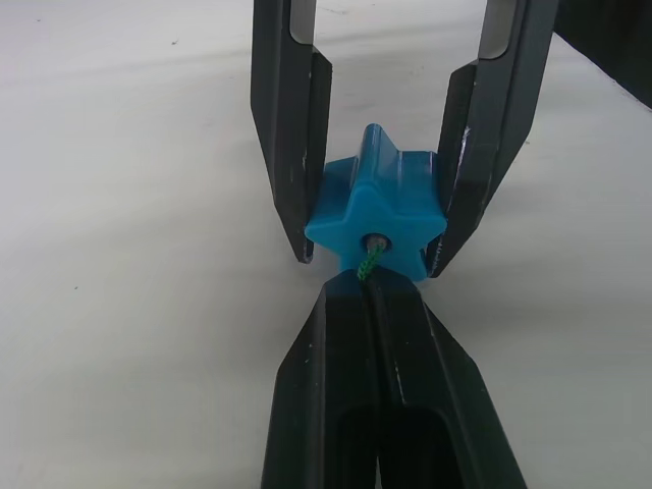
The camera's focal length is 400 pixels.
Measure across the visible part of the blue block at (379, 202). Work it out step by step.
Real size ≈ 3.0 cm
Endpoints: (322, 185), (446, 224)
Size in pixels = √((446 − 322)² + (224 − 185)²) = 130 px
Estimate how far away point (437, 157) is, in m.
0.090
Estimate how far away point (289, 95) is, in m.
0.080
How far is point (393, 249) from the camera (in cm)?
8.9
